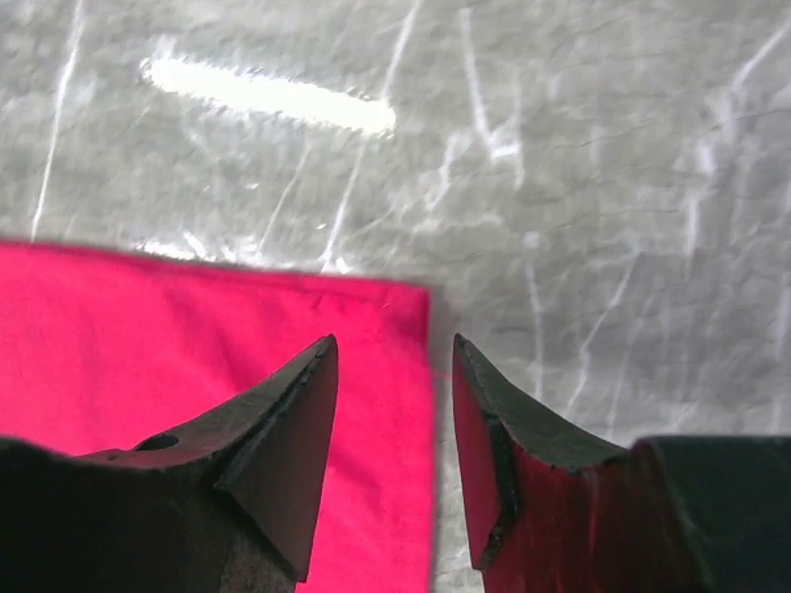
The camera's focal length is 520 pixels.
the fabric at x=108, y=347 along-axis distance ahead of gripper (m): 0.036
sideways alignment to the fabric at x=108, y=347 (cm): left: 12.3
